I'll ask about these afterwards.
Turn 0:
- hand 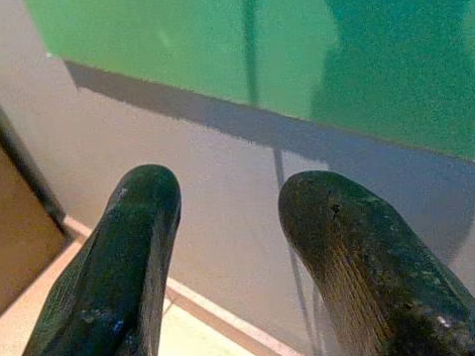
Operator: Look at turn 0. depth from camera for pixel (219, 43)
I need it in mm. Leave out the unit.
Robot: 288
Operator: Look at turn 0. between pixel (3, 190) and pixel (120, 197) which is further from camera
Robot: pixel (3, 190)
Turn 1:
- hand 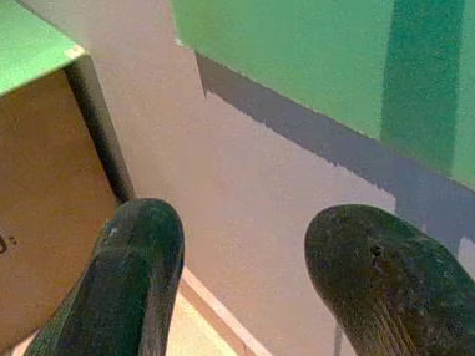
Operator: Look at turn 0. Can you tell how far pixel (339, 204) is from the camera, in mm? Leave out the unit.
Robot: 80
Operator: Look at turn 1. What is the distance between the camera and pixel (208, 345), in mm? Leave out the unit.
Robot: 882
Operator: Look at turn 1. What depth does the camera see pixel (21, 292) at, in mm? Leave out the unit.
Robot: 885
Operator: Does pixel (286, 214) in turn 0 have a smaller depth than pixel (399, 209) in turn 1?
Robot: yes
